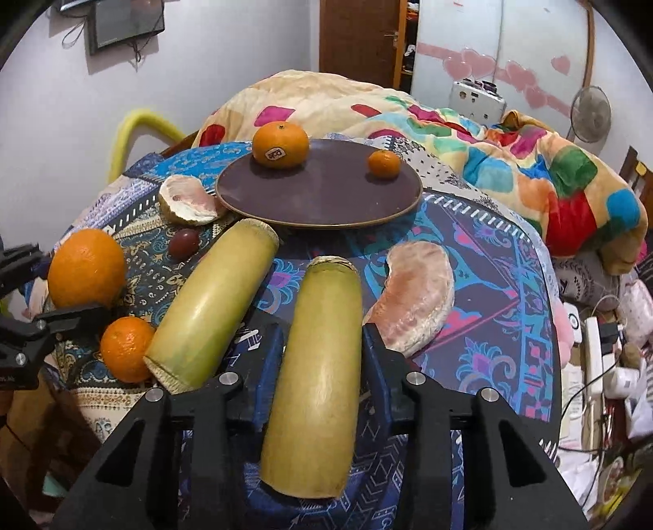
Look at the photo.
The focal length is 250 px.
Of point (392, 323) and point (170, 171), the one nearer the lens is point (392, 323).
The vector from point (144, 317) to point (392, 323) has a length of 153 mm.
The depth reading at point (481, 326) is 136 mm.
